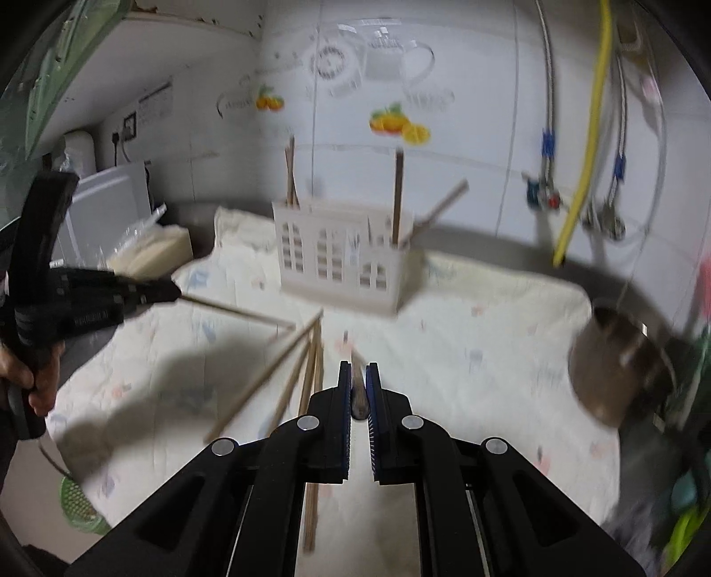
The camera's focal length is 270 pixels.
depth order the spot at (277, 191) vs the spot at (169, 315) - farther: spot at (277, 191)
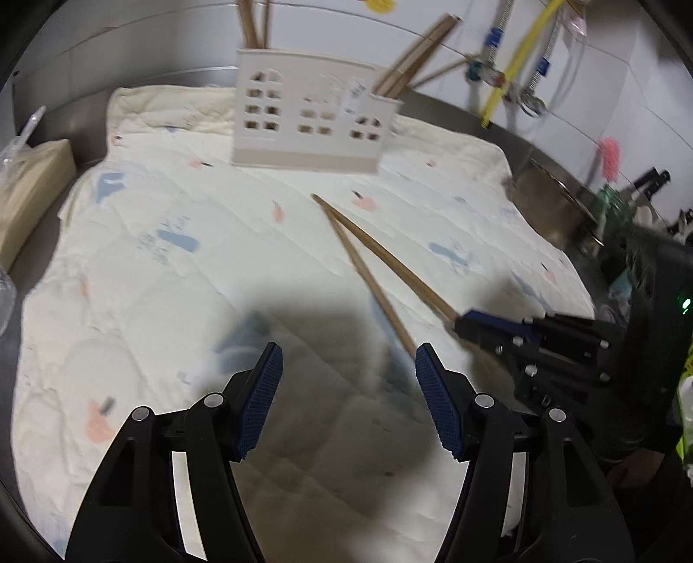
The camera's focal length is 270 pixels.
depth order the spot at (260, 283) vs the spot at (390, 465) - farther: spot at (260, 283)
